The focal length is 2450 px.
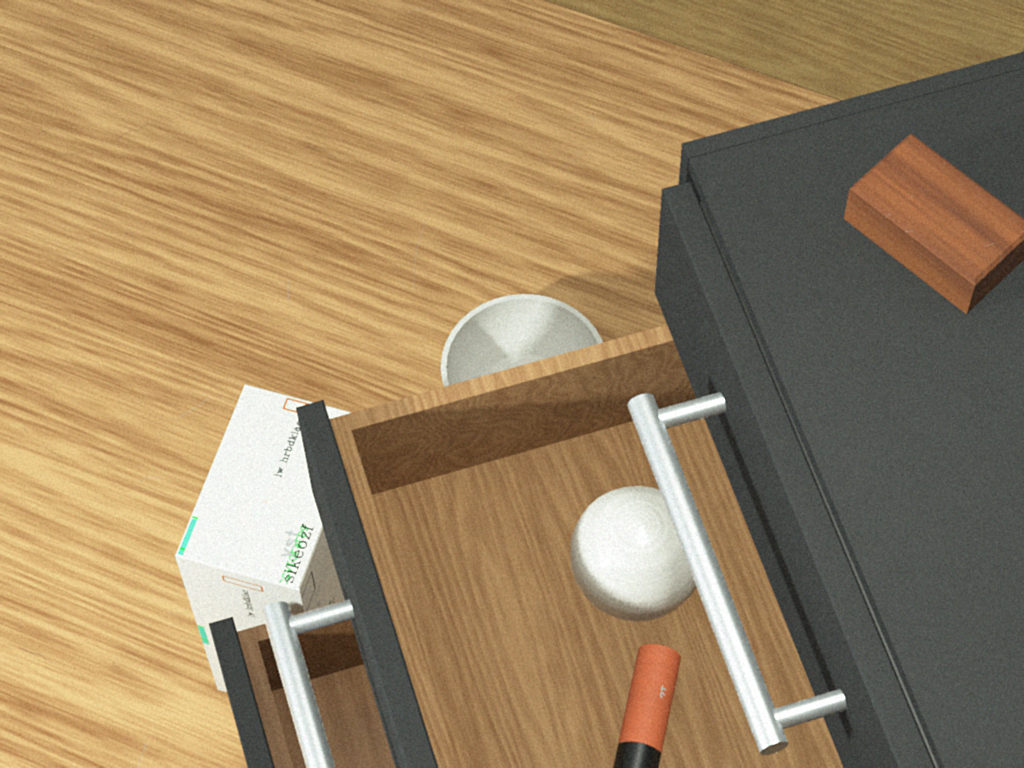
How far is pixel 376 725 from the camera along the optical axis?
1.212 meters

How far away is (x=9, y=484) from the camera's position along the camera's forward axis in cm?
139.3

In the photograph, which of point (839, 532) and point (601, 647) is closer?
point (839, 532)

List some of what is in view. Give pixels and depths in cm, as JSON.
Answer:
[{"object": "block", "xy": [937, 223], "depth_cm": 89.9}]

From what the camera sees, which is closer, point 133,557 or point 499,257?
point 133,557

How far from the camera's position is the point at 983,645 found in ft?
2.764

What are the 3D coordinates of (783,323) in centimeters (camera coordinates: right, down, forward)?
(10.1, -2.2, 90.6)

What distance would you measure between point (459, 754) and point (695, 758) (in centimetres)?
9.8

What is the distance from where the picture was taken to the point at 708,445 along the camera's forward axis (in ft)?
3.549

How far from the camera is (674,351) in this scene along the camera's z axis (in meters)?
1.044

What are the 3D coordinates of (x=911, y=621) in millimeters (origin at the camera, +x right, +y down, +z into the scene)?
(138, 82, 847)

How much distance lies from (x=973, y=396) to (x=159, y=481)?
62.5 centimetres

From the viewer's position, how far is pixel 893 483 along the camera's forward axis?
87.3cm

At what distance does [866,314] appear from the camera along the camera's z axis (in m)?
0.907

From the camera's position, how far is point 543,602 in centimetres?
104.6

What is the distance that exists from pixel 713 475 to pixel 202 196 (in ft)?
1.704

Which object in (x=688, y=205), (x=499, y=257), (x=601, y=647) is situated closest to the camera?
(x=688, y=205)

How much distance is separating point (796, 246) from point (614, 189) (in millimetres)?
568
